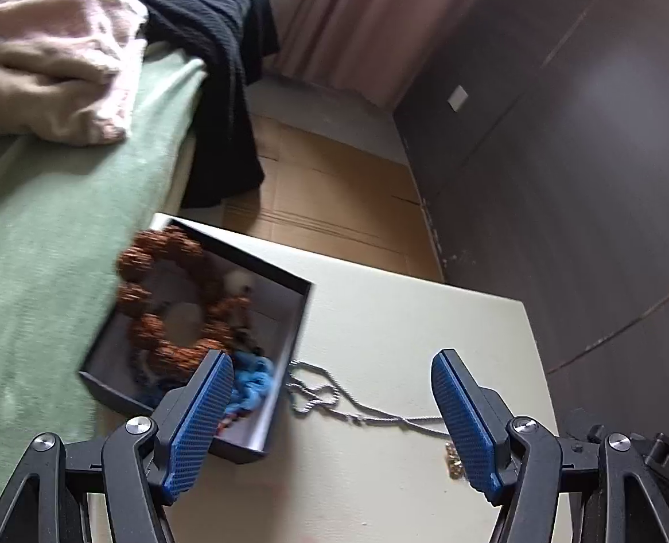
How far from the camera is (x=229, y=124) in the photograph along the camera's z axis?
24.28 inches

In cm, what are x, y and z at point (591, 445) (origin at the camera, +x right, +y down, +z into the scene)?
(7.0, 4.8, 6.8)

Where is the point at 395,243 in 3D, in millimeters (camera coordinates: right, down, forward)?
(186, -84, 1075)

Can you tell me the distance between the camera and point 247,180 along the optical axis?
85.9cm

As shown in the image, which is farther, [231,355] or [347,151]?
[347,151]

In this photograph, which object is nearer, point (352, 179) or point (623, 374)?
point (623, 374)

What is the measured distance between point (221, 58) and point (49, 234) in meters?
0.428

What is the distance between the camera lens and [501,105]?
3.081 ft

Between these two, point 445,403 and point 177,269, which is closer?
point 445,403

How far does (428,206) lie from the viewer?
123.2 cm

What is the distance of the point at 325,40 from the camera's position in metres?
1.220

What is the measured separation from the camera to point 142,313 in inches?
6.03

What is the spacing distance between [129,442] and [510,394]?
0.356m

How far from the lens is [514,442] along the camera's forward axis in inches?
2.81

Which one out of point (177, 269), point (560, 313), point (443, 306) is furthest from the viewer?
point (560, 313)

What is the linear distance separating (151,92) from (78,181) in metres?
0.180

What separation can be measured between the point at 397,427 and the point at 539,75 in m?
1.038

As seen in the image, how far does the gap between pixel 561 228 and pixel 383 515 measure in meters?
0.759

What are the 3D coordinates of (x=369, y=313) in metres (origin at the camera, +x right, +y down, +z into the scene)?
(0.030, 0.037, 0.306)

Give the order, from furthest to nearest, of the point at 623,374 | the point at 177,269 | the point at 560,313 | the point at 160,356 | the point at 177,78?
the point at 560,313 → the point at 623,374 → the point at 177,78 → the point at 177,269 → the point at 160,356

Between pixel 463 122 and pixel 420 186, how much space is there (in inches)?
12.06

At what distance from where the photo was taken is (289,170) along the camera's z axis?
3.504 ft

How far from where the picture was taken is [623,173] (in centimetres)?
55.1
